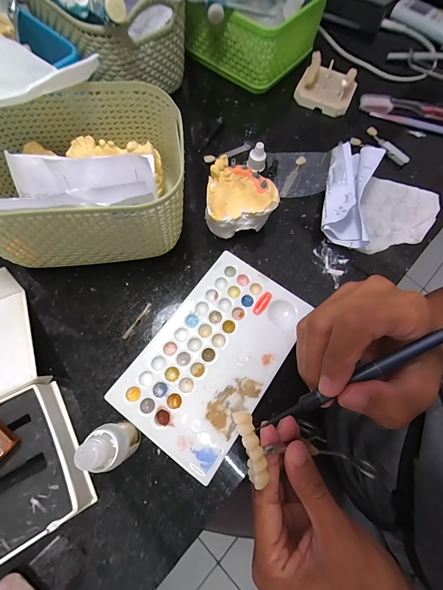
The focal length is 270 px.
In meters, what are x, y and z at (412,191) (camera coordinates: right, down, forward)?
(0.205, -0.111, 0.289)

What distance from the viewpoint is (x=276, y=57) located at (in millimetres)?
309

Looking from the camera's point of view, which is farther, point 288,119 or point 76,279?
point 288,119

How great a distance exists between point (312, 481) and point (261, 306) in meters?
0.124

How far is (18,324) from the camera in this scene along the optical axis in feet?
0.676

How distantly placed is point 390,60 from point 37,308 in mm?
539

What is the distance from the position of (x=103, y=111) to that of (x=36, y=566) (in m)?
0.324

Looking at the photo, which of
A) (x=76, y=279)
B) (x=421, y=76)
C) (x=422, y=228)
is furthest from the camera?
(x=421, y=76)

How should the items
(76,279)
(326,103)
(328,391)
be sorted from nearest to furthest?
(328,391) → (76,279) → (326,103)

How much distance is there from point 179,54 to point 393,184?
269mm

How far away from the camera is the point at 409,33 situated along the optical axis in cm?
41.1

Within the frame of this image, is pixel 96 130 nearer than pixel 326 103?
Yes

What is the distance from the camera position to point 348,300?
0.161m

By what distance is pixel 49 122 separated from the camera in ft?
0.727

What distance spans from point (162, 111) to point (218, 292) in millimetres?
153

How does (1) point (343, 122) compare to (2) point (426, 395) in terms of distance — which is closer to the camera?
(2) point (426, 395)

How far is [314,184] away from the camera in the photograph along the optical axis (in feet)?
0.917

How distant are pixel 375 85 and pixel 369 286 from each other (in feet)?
1.248

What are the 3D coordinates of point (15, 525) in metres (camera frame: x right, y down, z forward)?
(-0.120, 0.134, 0.157)

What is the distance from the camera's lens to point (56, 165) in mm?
177

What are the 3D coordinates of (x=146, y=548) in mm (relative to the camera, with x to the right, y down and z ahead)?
(-49, 164, 174)

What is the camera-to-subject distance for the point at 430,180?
0.300 metres

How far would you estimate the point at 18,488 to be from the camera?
164mm
